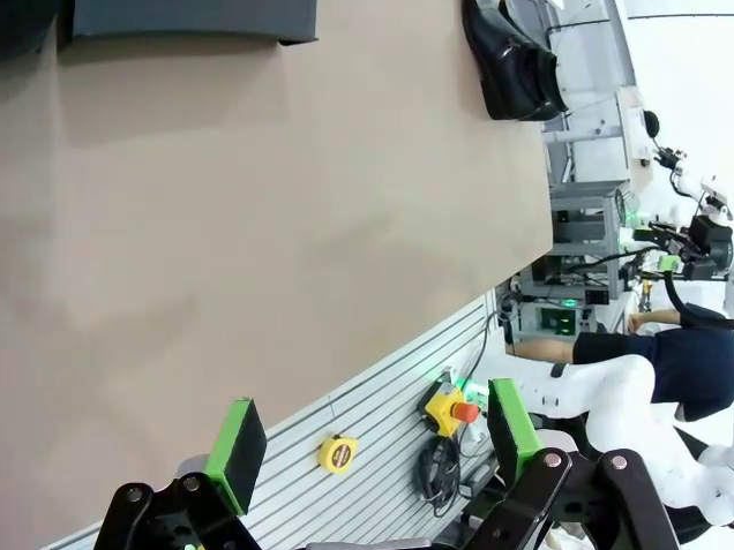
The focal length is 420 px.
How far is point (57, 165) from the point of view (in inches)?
9.61

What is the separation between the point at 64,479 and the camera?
9.61 inches

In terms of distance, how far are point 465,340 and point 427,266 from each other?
0.398 metres

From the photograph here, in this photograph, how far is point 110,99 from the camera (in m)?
0.269

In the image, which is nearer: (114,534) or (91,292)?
(114,534)

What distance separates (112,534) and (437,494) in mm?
849

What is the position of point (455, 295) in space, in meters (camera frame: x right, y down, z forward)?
(0.131, 0.031, 0.614)

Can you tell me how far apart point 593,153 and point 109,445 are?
3.967 meters

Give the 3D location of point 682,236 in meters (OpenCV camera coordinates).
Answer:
(0.512, -0.064, 0.544)

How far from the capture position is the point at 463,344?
2.928ft

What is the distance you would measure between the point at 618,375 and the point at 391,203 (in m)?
0.590

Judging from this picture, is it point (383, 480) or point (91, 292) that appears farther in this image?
point (383, 480)

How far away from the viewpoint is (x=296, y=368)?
1.355ft

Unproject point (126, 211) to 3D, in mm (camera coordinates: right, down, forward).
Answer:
(-188, -50, 289)

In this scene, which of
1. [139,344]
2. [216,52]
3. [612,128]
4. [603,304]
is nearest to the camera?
[139,344]

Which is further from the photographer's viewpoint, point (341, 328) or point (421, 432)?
point (421, 432)

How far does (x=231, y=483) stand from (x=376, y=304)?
1.301ft

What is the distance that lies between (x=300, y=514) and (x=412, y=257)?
0.442 m

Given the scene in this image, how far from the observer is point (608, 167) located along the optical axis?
10.555 feet

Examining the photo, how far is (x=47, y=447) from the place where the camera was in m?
0.238

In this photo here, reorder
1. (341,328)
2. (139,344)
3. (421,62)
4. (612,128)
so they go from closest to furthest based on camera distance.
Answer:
1. (139,344)
2. (341,328)
3. (421,62)
4. (612,128)

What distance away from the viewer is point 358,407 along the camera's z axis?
26.59 inches

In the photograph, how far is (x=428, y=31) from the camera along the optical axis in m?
0.551
